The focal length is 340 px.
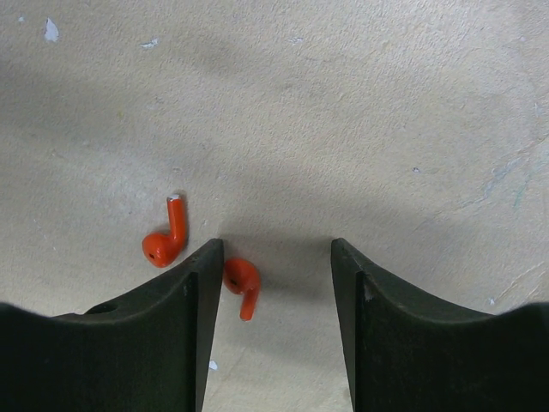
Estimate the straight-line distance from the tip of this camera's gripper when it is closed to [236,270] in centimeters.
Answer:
2.3

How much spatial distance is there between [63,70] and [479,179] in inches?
6.89

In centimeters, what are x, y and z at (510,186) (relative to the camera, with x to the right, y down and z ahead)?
(10.0, -1.0, 14.5)

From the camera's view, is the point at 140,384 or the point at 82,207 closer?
the point at 140,384

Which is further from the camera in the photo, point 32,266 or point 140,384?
point 32,266

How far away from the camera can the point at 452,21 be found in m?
0.124

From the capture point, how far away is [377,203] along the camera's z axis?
147 mm

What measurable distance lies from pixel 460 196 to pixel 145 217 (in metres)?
0.138

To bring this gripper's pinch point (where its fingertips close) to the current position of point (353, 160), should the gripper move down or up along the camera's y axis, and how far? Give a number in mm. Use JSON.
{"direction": "up", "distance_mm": 37}

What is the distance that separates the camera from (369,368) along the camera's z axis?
0.087 metres

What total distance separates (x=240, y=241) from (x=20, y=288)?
11.0 centimetres

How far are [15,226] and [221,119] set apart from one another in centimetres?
10.6

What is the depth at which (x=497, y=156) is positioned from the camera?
14.1 centimetres

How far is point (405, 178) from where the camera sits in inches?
5.65

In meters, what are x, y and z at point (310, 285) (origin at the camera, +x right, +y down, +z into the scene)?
(0.015, 0.035, 0.160)

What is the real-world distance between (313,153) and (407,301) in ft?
0.253

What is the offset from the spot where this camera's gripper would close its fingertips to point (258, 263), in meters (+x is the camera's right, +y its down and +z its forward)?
(-0.009, 0.008, 0.006)

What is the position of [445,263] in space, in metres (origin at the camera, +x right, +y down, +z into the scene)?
(0.077, 0.025, 0.157)

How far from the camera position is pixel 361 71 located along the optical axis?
13.0 cm

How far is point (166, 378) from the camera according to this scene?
75 millimetres

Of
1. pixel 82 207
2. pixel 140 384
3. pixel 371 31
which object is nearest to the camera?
pixel 140 384

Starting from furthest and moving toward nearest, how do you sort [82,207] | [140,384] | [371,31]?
[82,207] → [371,31] → [140,384]

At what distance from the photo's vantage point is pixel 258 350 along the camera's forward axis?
0.172 meters

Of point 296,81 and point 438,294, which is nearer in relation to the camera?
point 296,81

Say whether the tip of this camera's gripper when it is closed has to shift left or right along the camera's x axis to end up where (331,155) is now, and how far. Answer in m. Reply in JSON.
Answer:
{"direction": "right", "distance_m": 0.022}

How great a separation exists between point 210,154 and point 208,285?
0.055m

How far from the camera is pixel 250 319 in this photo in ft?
0.543
